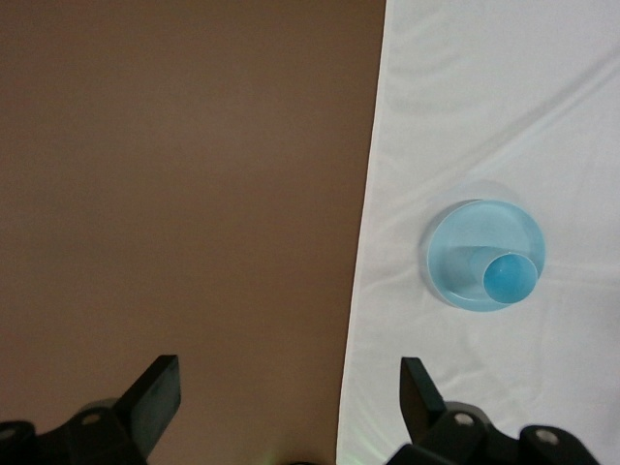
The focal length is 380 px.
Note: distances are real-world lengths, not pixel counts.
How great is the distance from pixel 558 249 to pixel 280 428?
57.6 cm

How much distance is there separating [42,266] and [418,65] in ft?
2.387

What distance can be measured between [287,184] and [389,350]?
1.102 feet

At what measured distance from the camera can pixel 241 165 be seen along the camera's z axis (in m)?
0.615

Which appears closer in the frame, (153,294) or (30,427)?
(30,427)

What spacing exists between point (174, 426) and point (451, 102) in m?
0.754

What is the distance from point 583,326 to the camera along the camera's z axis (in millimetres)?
623

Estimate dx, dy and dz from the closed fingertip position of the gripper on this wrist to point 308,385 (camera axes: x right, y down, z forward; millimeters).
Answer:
(2, 205, 511)

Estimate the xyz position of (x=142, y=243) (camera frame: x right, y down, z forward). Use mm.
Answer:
(-295, 12, 650)

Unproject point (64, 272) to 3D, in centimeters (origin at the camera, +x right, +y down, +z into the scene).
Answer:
(-44.6, 6.5, 66.8)

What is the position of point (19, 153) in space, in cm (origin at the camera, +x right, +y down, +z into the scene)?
(-50.0, -14.2, 63.5)

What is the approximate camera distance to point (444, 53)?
22.17 inches

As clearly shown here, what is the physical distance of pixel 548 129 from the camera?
1.877 feet

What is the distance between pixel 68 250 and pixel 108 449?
0.690 m

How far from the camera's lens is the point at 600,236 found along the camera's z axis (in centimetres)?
59.6

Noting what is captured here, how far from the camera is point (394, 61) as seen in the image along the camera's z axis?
57.0 cm

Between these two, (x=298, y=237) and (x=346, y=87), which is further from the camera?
(x=298, y=237)

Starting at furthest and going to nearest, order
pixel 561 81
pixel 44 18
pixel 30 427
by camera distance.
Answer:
1. pixel 44 18
2. pixel 561 81
3. pixel 30 427

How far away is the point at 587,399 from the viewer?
0.644 meters

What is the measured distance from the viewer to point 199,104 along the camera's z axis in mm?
602

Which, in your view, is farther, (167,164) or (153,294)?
(153,294)

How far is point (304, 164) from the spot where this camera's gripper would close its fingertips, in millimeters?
479

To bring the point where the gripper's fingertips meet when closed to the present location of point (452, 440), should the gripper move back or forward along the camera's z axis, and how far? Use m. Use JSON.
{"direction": "back", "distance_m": 0.068}

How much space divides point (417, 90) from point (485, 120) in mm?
116

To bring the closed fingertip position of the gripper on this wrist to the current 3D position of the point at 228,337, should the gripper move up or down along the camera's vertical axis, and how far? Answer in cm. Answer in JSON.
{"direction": "down", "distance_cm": 11.8}

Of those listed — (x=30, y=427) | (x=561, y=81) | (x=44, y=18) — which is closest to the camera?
(x=30, y=427)

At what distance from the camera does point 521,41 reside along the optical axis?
0.552m
